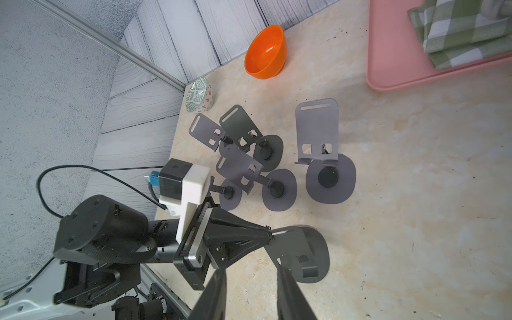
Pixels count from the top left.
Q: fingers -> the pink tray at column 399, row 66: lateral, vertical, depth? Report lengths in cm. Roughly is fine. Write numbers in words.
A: twenty-three centimetres to the right; ten centimetres up; twenty-six centimetres forward
